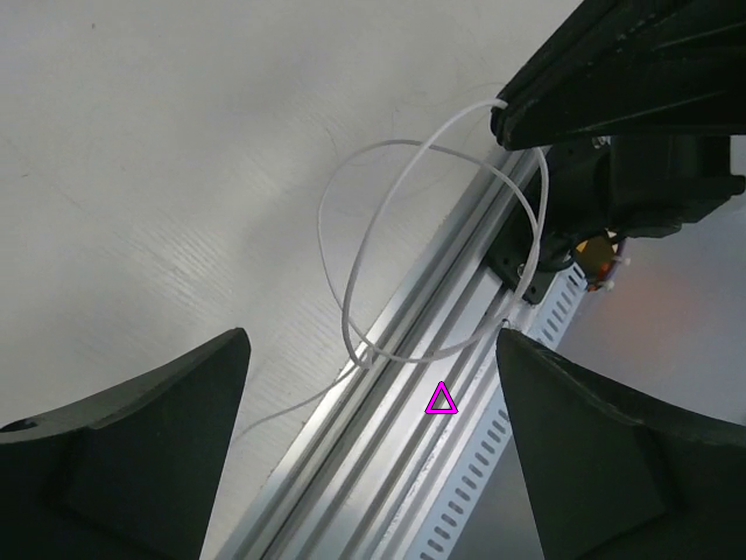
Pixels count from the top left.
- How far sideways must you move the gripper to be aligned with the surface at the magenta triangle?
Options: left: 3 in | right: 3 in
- right: 3 in
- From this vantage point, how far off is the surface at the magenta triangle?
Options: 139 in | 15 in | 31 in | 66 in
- 15 in
